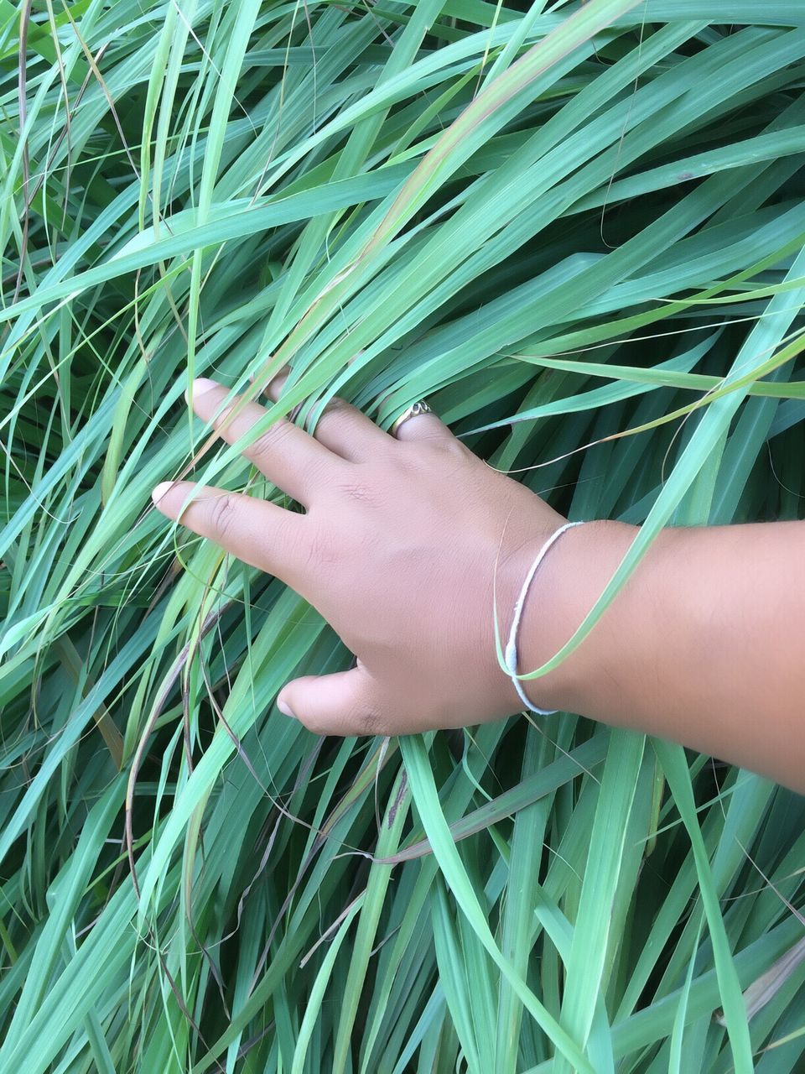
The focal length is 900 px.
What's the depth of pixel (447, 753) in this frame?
37.7 cm
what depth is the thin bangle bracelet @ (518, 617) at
29.1 cm
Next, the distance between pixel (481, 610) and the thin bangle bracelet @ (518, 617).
1.5 cm
